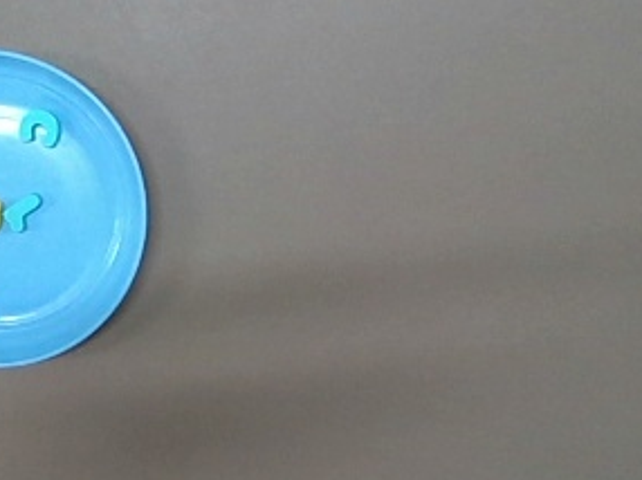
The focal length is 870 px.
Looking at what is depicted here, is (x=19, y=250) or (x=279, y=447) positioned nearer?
(x=19, y=250)

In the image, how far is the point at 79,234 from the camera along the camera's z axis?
535mm

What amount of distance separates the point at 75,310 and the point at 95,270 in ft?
0.095

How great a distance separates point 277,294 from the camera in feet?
1.852

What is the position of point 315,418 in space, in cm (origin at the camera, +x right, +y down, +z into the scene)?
(-0.5, 11.8, 58.1)

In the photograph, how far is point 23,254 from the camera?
0.533 metres

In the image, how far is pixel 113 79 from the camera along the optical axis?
1.741ft

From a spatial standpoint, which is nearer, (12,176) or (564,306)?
(12,176)

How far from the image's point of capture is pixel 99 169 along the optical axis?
0.529m

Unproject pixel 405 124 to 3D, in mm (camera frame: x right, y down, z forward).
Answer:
(50, -72, 557)

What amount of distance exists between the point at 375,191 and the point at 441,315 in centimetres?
9.2

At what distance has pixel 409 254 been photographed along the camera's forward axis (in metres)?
0.571

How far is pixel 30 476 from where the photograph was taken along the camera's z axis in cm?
56.4

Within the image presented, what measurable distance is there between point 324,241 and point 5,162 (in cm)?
20.8

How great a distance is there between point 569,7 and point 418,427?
0.281 m

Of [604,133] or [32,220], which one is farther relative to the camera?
[604,133]

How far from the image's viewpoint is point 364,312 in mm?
573

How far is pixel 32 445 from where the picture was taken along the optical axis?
56.1cm

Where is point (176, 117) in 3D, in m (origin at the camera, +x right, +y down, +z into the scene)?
(-0.091, -0.076, 0.539)

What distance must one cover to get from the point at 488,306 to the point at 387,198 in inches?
3.83

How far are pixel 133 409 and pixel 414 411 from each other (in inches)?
7.31
